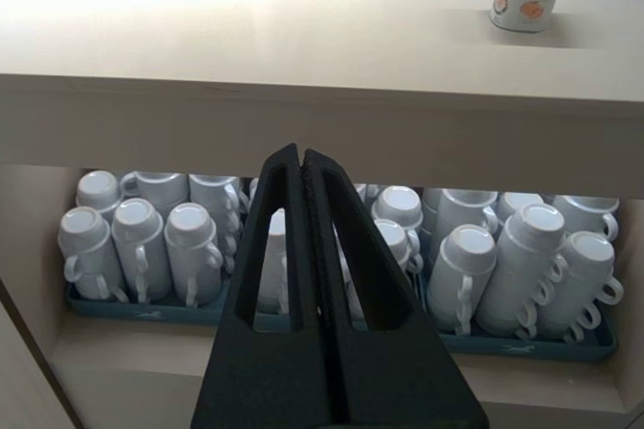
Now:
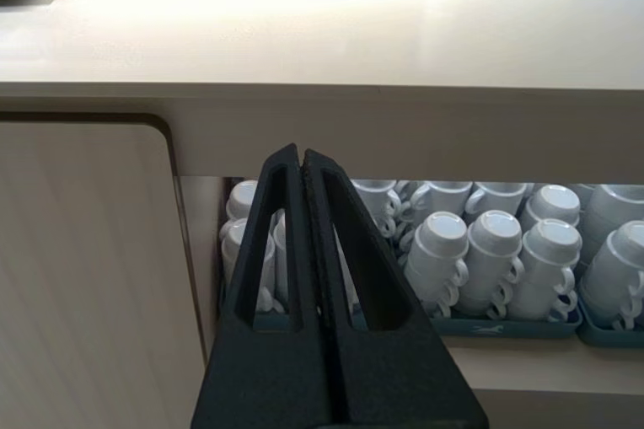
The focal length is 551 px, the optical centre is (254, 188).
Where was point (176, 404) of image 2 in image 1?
[19, 386]
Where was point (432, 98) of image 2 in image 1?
[123, 90]
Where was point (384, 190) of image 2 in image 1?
[221, 184]
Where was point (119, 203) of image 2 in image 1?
out of view
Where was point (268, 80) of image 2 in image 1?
out of view
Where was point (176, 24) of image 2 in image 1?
out of view
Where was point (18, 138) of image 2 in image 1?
out of view
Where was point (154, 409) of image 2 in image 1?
[1, 389]
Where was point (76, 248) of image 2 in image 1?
out of view
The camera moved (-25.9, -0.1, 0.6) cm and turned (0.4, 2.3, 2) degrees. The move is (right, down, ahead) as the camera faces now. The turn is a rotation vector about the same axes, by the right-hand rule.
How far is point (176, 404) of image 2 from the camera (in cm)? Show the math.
Match in image 1: (19, 386)
Lens distortion: small
Corrected for the turn = (19, 386) rotated by (-0.4, -2.3, -2) degrees = (-1, 403)
Disparity in x = -1 - 176 = -177 px
Pixels from centre = -1 - 254 = -255 px
Depth = (focal length * move right - pixels from centre * move ahead) / disparity = (551 * (-25.9) - (-255) * 0.6) / (-177) = (-14270.9 - (-153)) / (-177) = -14117.9 / (-177) = 79.8 cm
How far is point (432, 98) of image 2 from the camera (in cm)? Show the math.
Match in image 1: (123, 90)
Lens distortion: small
Corrected for the turn = (123, 90) rotated by (-0.4, -2.3, -2) degrees = (96, 98)
Disparity in x = 96 - 432 = -336 px
Pixels from centre = 96 - 254 = -158 px
Depth = (focal length * move right - pixels from centre * move ahead) / disparity = (551 * (-25.9) - (-158) * 0.6) / (-336) = (-14270.9 - (-94.8)) / (-336) = -14176.1 / (-336) = 42.2 cm
